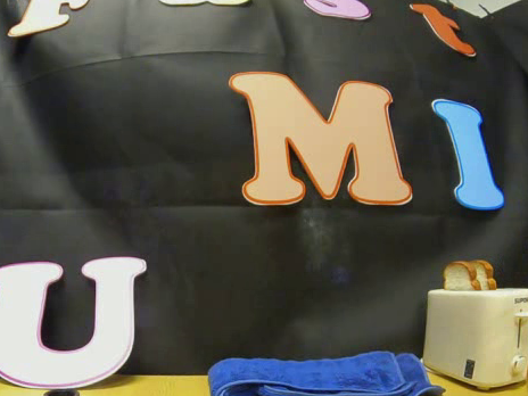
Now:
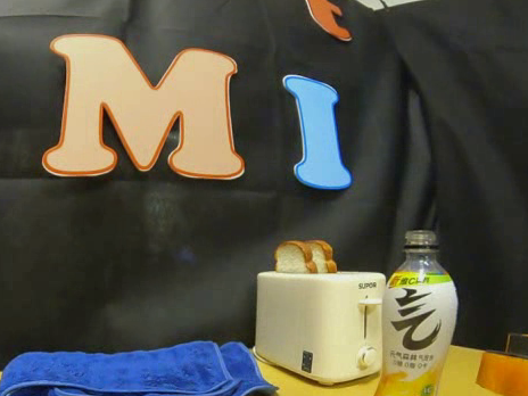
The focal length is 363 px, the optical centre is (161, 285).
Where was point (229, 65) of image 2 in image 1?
[385, 95]
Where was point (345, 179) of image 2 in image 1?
[498, 199]
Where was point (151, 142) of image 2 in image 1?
[332, 173]
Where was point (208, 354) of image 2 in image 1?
[386, 362]
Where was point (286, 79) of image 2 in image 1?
[434, 104]
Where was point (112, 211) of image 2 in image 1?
[301, 235]
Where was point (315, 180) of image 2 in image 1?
[473, 202]
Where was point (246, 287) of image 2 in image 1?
[417, 303]
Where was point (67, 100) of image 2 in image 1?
[255, 136]
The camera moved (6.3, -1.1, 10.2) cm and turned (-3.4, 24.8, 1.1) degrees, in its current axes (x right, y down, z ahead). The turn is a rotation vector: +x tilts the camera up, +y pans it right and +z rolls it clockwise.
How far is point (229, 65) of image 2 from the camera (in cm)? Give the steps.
Match in image 1: (385, 95)
Lens distortion: too large to triangulate
Depth by eye ≈ 67.9 cm
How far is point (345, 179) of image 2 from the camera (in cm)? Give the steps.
Match in image 1: (498, 199)
Lens distortion: too large to triangulate
Depth by eye ≈ 81.3 cm
